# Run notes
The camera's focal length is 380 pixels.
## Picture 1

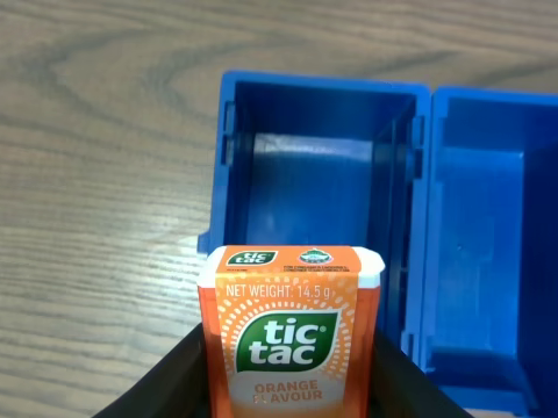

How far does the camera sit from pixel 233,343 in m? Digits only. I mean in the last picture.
0.075

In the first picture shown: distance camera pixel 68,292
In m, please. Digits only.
0.250

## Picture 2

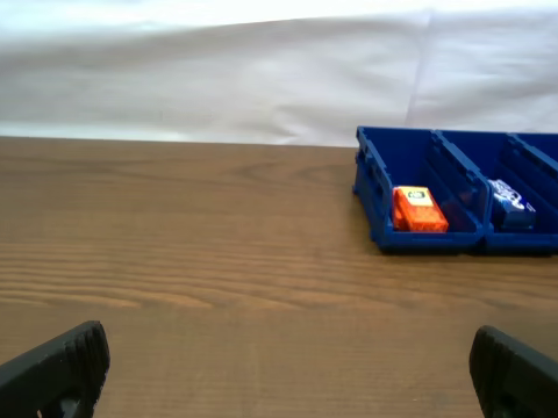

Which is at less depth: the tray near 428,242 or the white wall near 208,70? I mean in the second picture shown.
tray

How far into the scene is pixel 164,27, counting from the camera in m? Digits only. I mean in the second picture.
0.516

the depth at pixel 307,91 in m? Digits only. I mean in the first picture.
0.179

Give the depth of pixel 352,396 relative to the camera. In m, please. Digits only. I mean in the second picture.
0.255

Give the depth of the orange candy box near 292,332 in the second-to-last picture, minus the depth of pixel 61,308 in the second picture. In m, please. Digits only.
-0.237

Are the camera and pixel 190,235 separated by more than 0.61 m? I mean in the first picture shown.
No

